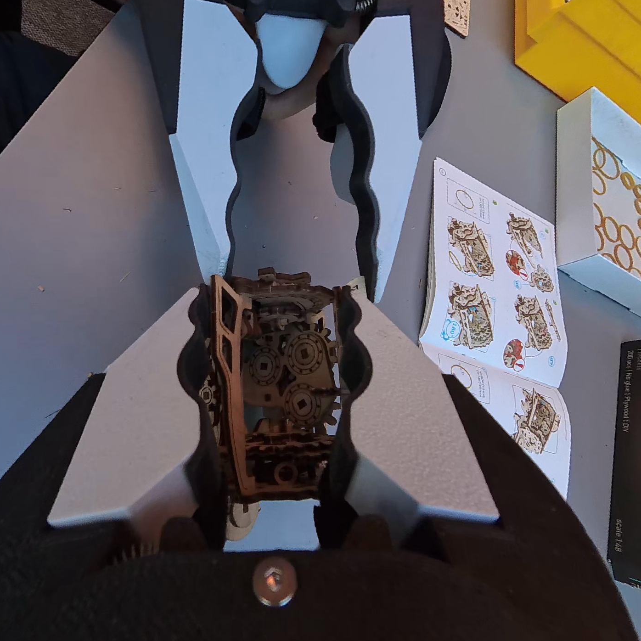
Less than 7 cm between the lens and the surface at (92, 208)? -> No
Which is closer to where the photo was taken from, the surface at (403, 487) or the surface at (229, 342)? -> Comparing the surface at (403, 487) and the surface at (229, 342), the smaller distance from the camera belongs to the surface at (403, 487).
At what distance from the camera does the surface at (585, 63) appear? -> The depth of the surface at (585, 63) is 38.4 cm.
